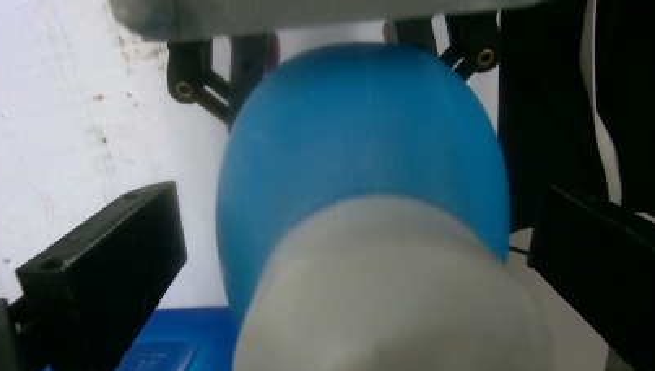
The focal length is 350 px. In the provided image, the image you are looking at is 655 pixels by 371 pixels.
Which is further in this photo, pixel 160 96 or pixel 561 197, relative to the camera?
pixel 160 96

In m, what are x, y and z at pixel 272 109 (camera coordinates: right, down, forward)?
(-0.015, -0.020, 0.093)

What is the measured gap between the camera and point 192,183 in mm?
269

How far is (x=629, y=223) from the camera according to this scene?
7.1 cm

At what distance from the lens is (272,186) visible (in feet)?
0.282

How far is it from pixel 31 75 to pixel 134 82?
0.250 feet

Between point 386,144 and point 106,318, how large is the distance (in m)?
0.069

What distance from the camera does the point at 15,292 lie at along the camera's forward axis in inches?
11.93

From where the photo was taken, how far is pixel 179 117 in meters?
0.254

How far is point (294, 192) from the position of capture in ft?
0.275

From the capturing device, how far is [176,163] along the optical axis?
0.264 metres

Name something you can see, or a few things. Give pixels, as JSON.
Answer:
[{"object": "blue bottle", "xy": [358, 150]}, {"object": "white cap", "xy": [390, 296]}]

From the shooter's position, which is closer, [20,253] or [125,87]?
[125,87]

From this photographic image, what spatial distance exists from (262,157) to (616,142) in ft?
1.188

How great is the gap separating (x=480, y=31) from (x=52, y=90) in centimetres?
28.8

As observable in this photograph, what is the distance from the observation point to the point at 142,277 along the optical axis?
0.078 metres

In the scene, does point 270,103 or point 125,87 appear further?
point 125,87

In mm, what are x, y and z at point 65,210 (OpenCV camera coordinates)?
(-213, 20, 278)
